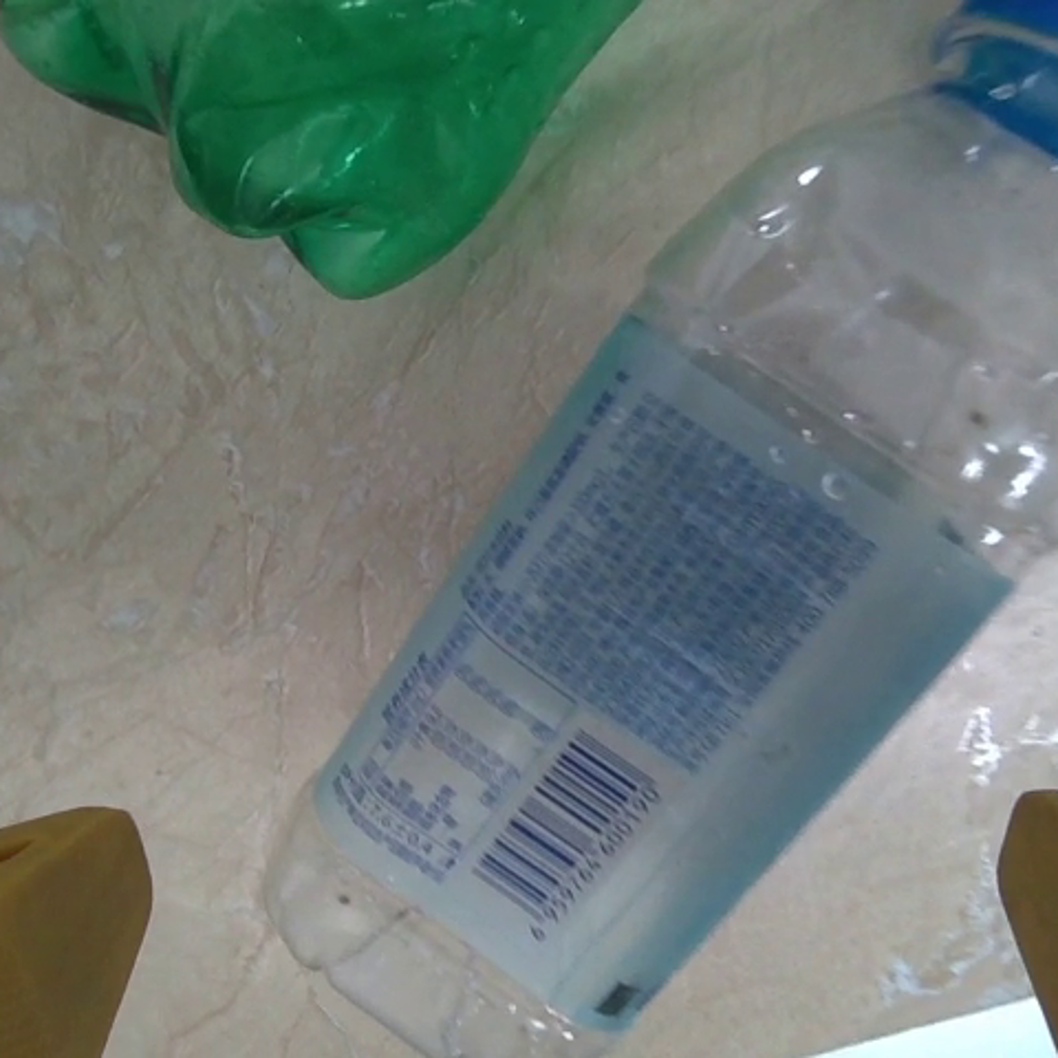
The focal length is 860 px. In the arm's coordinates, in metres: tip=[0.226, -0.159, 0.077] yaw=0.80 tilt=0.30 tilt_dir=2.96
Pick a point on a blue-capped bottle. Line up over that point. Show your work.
Blue-capped bottle: pixel (501, 776)
Going straight down, the gripper lands at: (572, 812)
Gap right in the picture ~ -0.008 m
Gap up in the picture ~ 0.003 m
Picture right, in the arm's axes = (cos(yaw), sin(yaw)) = (cos(0.80), sin(0.80)) = (0.697, 0.717)
Picture up, in the arm's axes = (-sin(yaw), cos(yaw)) = (-0.717, 0.697)
Move = gap right * picture right + gap up * picture up = -0.008 * (0.697, 0.717) + 0.003 * (-0.717, 0.697) = (-0.008, -0.004) m
New position = tip + move = (0.226, -0.159) + (-0.008, -0.004) = (0.218, -0.163) m
Length of the move = sqrt((-0.008)**2 + (-0.004)**2) = 0.009 m
Lined up to begin with (within 0.02 m)? 0.009 < 0.02, so yes
